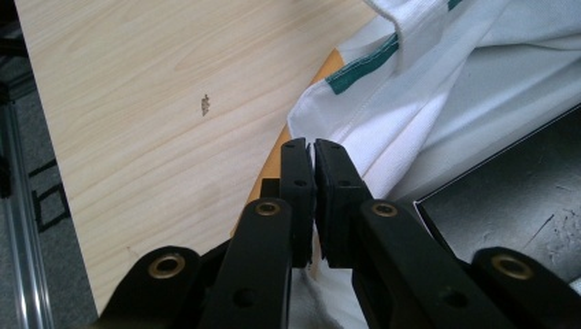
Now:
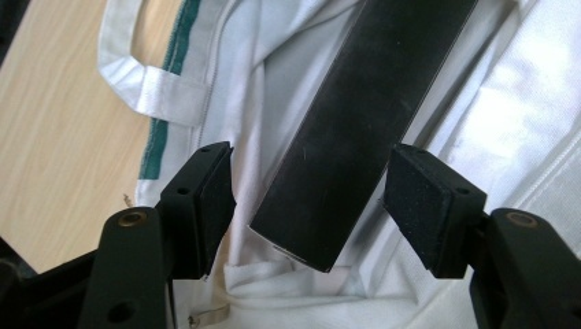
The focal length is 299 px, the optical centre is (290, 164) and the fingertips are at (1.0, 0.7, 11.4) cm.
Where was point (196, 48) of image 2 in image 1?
out of view
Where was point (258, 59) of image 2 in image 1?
[480, 44]
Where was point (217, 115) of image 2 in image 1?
[413, 75]
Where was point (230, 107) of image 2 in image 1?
[430, 74]
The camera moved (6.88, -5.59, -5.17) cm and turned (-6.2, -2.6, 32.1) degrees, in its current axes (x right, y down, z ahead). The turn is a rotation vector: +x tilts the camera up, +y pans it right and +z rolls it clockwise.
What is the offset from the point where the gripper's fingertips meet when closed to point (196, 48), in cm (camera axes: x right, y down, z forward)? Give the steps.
Same point in image 1: out of view, so can't triangulate
Depth by eye: about 15.3 cm
Right of the camera = (x - centre x) * depth / focal length = (196 - 290) * 15.3 / 299 = -4.8 cm
Down from the camera = (y - centre y) * depth / focal length = (48 - 164) * 15.3 / 299 = -5.9 cm
From the fingertips = (right, down, depth) - fingertips = (-4.8, -5.9, 15.3) - (1.0, 0.7, 11.4) = (-5.8, -6.6, 3.9) cm
Is that point where the fingertips would close? no
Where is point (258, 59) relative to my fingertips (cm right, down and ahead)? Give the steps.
Same point in image 1: (480, 44)
Lens distortion: small
With the camera's turn undone = (480, 44) rotated by (6.2, 2.6, -32.1) degrees = (401, -95)
Disparity in y = -95 - 59 = -154 px
Pixels from centre = -95 - 164 = -259 px
Depth = (focal length * move down - pixels from centre * move ahead) / disparity = (299 * (-5.59) - (-259) * (-5.17)) / (-154) = (-1671.41 - 1339.03) / (-154) = -3010.44 / (-154) = 19.5 cm
Right of the camera = (x - centre x) * depth / focal length = (258 - 290) * 19.5 / 299 = -2.1 cm
Down from the camera = (y - centre y) * depth / focal length = (59 - 164) * 19.5 / 299 = -6.8 cm
From the fingertips = (right, down, depth) - fingertips = (-2.1, -6.8, 19.5) - (1.0, 0.7, 11.4) = (-3.1, -7.5, 8.1) cm
Is that point where the fingertips would close? no
